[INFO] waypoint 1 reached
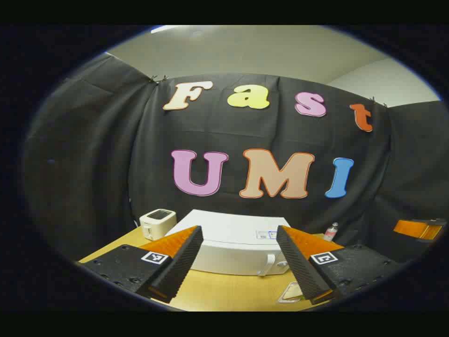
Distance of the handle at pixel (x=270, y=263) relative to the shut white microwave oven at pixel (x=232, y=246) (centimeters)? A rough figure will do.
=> 13
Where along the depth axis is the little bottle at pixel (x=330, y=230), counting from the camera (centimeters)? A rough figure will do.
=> 46
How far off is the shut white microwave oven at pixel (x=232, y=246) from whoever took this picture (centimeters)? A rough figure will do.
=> 37
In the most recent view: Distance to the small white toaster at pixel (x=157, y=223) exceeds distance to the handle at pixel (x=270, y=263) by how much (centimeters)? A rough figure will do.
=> 25
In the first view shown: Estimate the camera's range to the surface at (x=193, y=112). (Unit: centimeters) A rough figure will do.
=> 77
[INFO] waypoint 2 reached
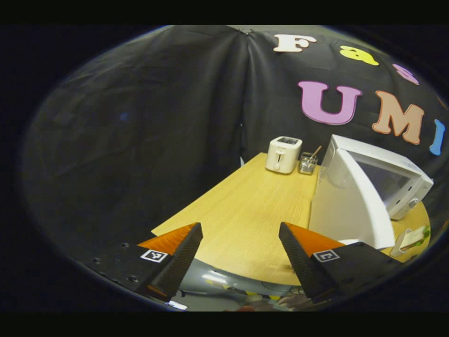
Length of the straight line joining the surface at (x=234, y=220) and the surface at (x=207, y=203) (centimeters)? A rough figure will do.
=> 11
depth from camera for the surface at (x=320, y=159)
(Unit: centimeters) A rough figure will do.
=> 68
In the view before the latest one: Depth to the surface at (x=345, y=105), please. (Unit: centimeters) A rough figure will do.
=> 54
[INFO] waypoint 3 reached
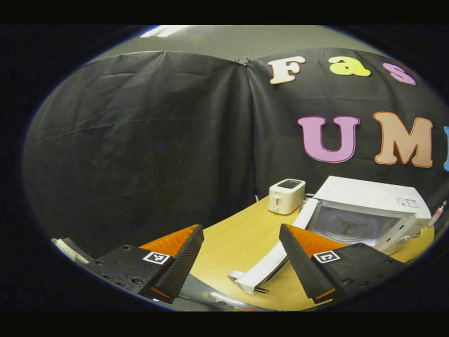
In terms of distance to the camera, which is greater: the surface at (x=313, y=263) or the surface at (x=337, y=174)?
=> surface at (x=337, y=174)
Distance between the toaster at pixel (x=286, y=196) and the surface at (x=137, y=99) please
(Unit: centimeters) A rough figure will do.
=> 85
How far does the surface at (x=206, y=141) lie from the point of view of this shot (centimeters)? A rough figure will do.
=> 76
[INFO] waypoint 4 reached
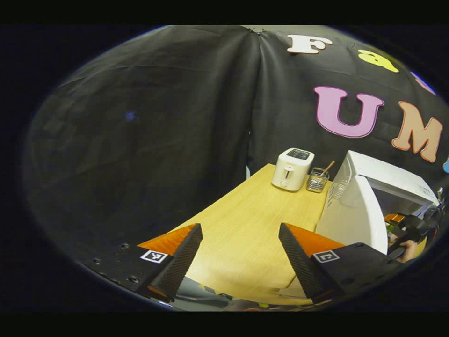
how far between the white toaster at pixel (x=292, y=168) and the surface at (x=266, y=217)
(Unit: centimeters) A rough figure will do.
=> 23
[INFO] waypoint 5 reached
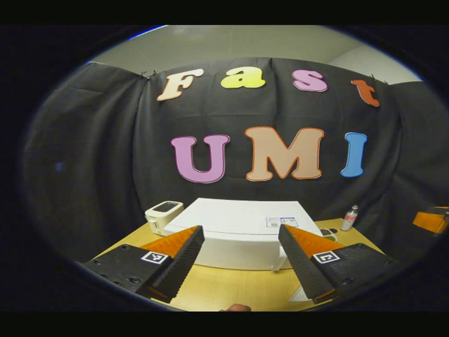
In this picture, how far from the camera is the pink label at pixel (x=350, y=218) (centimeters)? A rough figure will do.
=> 47
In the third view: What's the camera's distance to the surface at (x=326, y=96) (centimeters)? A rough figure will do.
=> 52
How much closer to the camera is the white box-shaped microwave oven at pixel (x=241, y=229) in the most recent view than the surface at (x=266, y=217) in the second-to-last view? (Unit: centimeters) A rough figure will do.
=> 6
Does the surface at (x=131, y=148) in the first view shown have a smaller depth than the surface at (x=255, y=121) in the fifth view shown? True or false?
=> false
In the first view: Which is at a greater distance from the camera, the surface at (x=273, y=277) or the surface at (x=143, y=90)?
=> surface at (x=143, y=90)
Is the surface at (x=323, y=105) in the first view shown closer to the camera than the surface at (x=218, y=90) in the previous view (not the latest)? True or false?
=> false
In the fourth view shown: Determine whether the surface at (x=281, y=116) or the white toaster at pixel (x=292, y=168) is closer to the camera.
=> white toaster at pixel (x=292, y=168)
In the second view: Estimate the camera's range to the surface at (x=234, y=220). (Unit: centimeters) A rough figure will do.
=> 38
